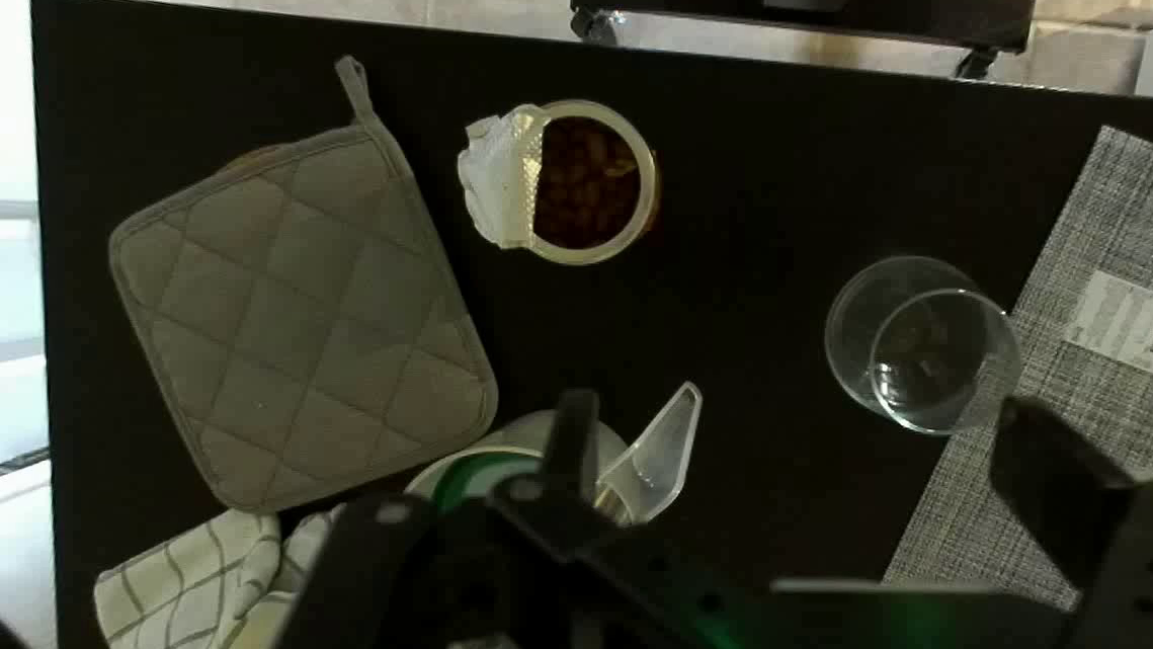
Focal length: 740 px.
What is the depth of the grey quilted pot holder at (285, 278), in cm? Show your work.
True span ~ 21.3 cm
Edges: (236, 161), (369, 480)
Apparent span = sqrt((369 - 236)**2 + (480 - 161)**2) = 346 px
Depth = focal length * true span / apparent span = 740 * 21.3 / 346 = 45.6 cm
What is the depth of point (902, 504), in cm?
46.9
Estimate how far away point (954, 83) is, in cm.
42.5
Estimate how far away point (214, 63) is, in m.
0.460
